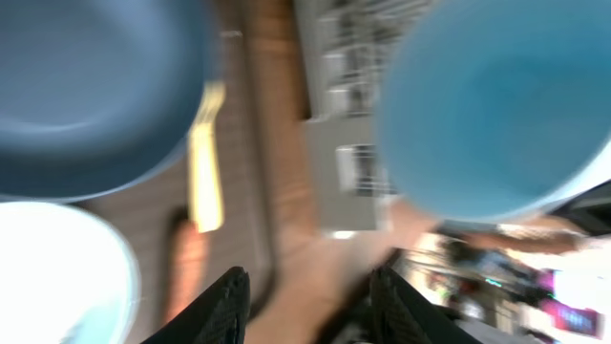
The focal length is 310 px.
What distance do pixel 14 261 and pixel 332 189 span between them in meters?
0.30

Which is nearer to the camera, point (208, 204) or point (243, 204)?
point (208, 204)

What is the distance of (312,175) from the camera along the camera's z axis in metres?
0.41

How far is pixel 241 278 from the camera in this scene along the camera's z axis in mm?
85

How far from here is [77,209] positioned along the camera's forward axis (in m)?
0.21

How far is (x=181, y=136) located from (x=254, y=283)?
0.630 feet

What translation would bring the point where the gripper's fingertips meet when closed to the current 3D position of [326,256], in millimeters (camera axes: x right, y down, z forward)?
(27, 89, 359)

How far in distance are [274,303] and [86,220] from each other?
0.815ft

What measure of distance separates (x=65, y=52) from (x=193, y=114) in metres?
0.09

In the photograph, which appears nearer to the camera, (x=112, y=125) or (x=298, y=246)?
(x=112, y=125)

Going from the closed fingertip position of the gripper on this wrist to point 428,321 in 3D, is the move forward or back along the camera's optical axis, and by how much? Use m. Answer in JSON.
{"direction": "back", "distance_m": 0.034}

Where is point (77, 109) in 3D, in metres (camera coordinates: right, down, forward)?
(-0.159, -0.044, 0.212)

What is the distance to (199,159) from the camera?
0.922 feet

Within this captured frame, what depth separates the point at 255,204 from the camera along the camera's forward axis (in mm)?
341

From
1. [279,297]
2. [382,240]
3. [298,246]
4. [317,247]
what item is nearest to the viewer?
[279,297]

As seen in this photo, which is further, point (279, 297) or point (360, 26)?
point (279, 297)

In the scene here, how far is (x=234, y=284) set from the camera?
0.259ft

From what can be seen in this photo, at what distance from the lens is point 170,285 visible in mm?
265

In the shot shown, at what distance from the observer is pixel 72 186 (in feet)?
0.59

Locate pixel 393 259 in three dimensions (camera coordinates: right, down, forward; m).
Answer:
(0.173, 0.175, 0.625)

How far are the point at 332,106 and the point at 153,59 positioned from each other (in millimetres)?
197

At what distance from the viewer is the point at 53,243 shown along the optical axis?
0.20 meters

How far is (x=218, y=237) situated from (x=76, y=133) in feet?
0.48

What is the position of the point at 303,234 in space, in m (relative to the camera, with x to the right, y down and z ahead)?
(-0.007, 0.082, 0.412)

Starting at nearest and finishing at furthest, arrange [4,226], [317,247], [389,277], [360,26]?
[389,277]
[4,226]
[360,26]
[317,247]

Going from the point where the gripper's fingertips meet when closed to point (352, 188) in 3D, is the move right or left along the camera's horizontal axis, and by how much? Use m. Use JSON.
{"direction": "right", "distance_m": 0.057}

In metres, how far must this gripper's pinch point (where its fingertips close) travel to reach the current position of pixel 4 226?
0.19
